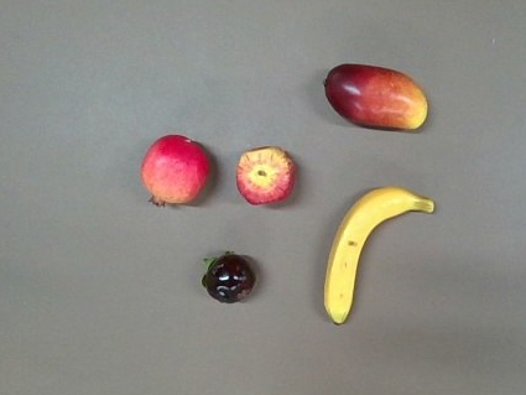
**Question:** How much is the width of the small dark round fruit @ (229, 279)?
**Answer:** 6.1 cm.

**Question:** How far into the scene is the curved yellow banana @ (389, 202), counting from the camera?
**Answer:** 57.0 cm.

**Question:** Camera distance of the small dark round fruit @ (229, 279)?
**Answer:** 57.6 cm.

